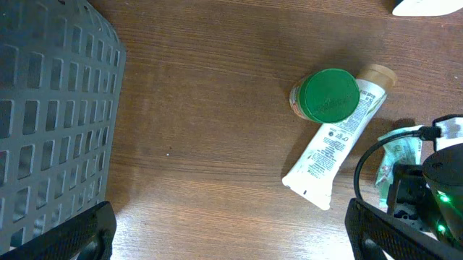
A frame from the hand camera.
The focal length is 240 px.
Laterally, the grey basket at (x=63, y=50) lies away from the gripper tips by 15 centimeters to the left.
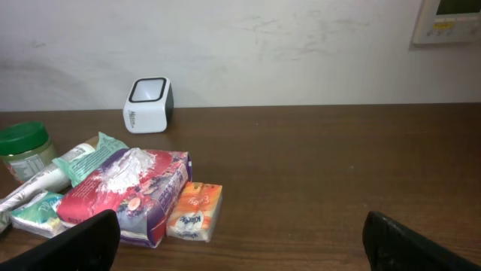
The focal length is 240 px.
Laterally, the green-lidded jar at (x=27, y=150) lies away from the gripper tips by 32 centimeters to the left.
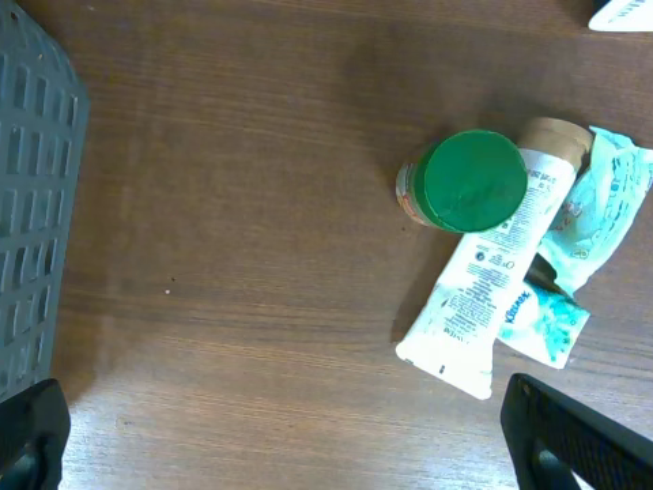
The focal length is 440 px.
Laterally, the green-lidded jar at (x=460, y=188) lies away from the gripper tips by 11 centimeters to the right.
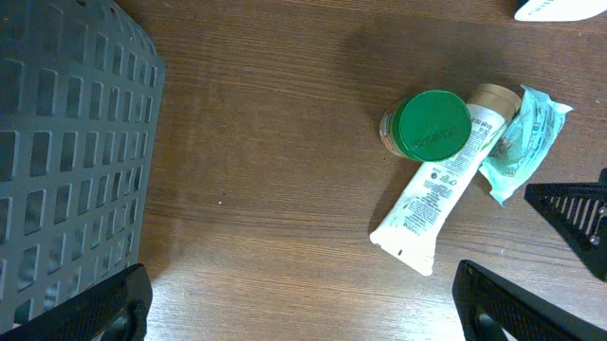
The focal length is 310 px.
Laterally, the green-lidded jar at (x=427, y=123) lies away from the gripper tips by 11 centimeters to the right.
